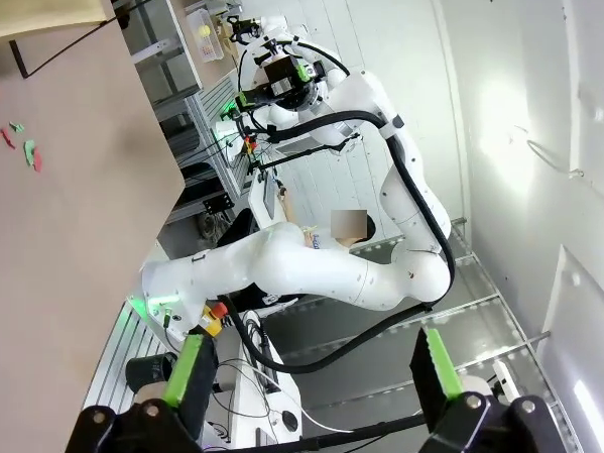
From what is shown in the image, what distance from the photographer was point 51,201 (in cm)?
41.6

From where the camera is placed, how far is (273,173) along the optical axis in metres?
2.78

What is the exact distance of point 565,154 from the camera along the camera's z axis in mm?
1748

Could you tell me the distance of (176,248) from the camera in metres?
2.67

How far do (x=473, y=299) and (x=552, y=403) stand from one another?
133.4 centimetres

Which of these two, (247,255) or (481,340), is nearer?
(247,255)

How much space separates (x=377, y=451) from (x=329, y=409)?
0.59 m

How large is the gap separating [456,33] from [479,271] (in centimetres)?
230.9

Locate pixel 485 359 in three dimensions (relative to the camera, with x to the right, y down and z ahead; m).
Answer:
(1.515, 1.079, 2.594)

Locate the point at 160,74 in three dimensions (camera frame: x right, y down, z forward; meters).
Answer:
(-1.218, -1.331, 2.814)

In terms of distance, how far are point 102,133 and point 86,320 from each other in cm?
33.4

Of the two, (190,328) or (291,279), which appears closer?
(291,279)

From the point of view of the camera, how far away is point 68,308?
1.308 ft

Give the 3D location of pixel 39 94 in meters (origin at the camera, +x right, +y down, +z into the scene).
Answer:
(-0.385, -0.201, 0.414)

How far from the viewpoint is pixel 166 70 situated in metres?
2.81

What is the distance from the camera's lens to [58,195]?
432mm

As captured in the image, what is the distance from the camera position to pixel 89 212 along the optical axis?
0.49 m

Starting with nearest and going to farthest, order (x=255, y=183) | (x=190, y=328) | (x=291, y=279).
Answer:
1. (x=291, y=279)
2. (x=190, y=328)
3. (x=255, y=183)

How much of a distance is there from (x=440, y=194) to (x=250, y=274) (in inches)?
131.06

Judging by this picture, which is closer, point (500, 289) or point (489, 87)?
point (489, 87)

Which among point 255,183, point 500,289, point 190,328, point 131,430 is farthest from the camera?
point 500,289

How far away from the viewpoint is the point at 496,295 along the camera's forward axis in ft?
10.03

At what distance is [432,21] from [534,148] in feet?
5.16
